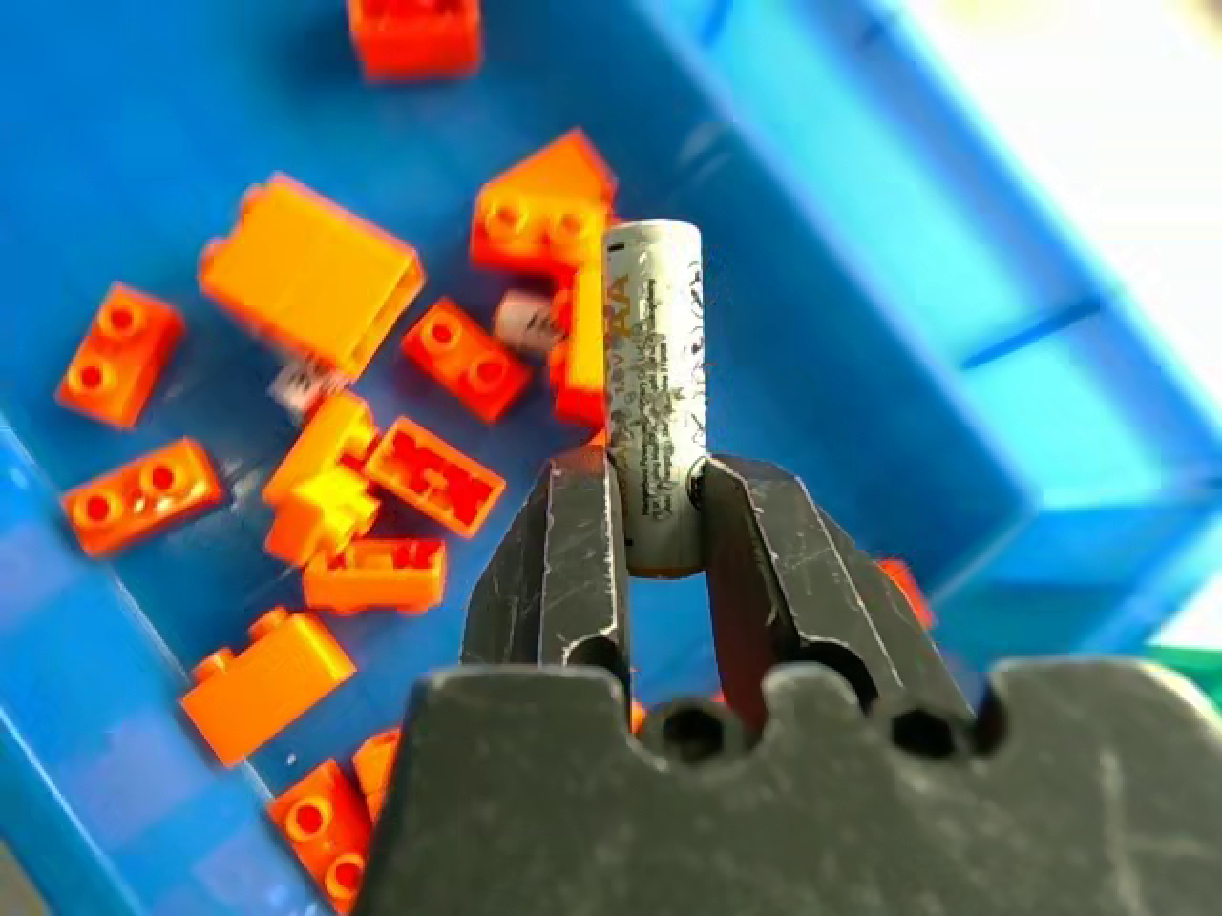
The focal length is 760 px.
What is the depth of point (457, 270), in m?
0.216
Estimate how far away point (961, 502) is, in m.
0.216
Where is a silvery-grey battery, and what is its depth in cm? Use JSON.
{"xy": [652, 258], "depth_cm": 10.6}
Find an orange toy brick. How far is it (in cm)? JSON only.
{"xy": [134, 334], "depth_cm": 19.1}
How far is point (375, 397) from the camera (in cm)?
20.8
